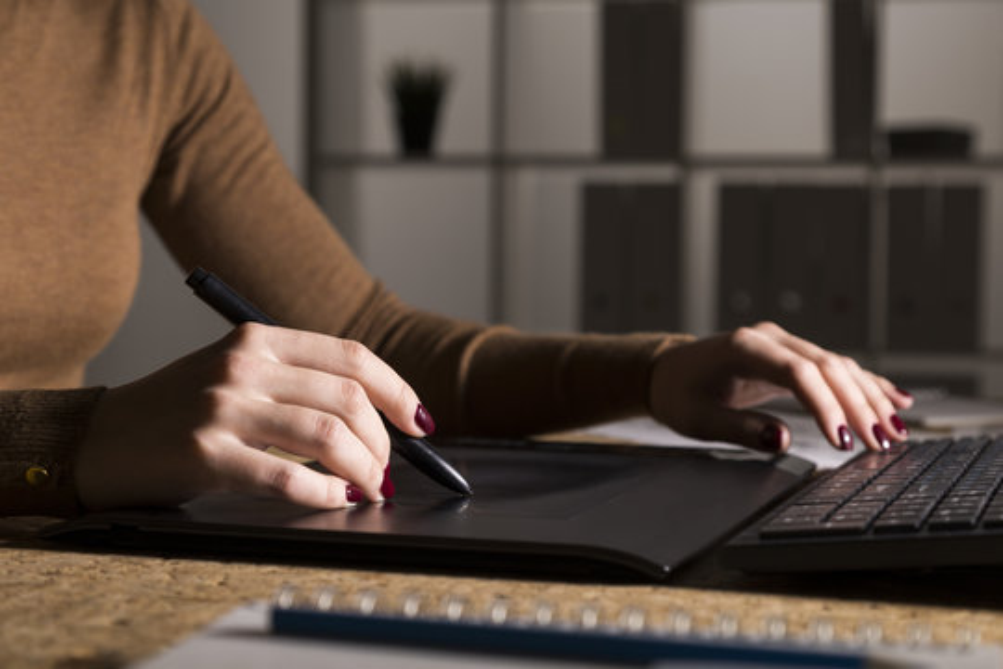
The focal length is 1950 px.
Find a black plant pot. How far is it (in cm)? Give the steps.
Position in the image: (416, 121)
Endpoints: (415, 157), (420, 93)
Span in the image = sqrt((420 - 415)**2 + (157 - 93)**2) = 64 px
True span ~ 10.7 cm
Depth = focal length * true span / span in the image = 1950 * 10.7 / 64 = 326.0 cm
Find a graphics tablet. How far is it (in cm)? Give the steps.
Position in the image: (494, 519)
Endpoints: (49, 536), (807, 474)
Span in the image = sqrt((807 - 49)**2 + (536 - 474)**2) = 761 px
True span ~ 39.3 cm
Depth = focal length * true span / span in the image = 1950 * 39.3 / 761 = 100.7 cm
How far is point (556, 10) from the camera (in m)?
3.39
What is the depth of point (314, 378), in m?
1.03
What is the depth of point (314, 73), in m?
3.24
